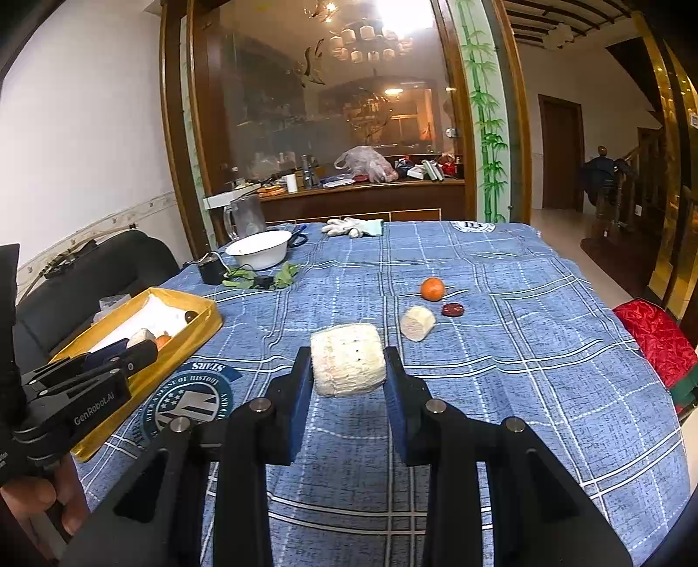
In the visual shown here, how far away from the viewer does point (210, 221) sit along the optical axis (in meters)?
1.454

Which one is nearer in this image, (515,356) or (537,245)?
(515,356)

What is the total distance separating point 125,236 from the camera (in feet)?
3.245

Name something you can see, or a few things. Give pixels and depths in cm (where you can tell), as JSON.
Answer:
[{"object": "dark red fruit", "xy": [451, 309], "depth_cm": 33.2}, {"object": "red cushion", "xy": [658, 340]}, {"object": "pale cylindrical chunk", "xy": [347, 365], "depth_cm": 10.5}]

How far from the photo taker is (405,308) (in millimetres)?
365

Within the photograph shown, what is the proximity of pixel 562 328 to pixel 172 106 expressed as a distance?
1.849m

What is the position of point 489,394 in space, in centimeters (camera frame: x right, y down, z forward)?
(13.6, 10.1, 21.4)

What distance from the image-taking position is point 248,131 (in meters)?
1.179

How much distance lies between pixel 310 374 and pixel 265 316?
30.0 cm

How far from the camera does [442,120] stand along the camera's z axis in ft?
3.049

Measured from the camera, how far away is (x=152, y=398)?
245 millimetres

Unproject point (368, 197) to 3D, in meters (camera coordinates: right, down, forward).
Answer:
(0.088, -0.348, 0.997)

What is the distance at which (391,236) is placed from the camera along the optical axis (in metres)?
0.628

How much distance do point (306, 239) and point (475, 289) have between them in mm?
461

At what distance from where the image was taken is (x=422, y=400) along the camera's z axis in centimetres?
7.8

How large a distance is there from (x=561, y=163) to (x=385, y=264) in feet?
15.287

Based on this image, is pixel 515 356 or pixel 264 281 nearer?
pixel 515 356

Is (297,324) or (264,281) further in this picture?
(264,281)
